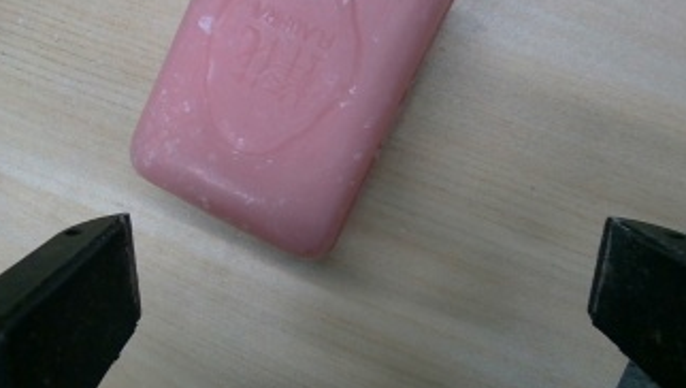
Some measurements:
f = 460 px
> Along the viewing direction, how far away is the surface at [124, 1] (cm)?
Around 13.3 cm
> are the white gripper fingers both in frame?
Both fingers are partly in frame, but they're black, not white.
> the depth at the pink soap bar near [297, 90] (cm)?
Around 9.9 cm
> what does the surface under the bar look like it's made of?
Light wood or wood laminate
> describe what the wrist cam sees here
A rounded rectangular bar with an oval stamp on its face lies on a flat light surface, partly cut off by the top edge of the view. Two dark gripper fingers show at the lower left and right edges. Nothing is between the fingertips yet.
